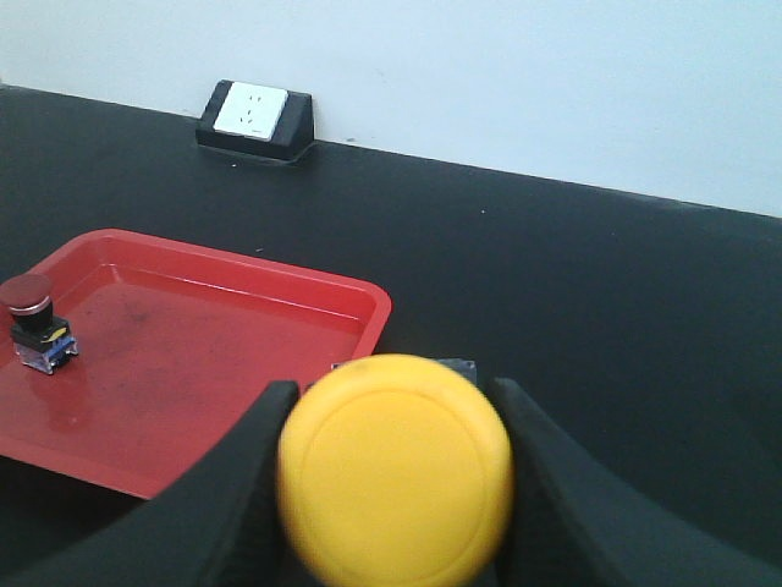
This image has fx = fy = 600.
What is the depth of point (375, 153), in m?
0.89
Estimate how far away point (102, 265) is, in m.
0.62
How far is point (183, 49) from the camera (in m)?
0.90
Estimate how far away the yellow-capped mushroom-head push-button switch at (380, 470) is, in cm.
8.9
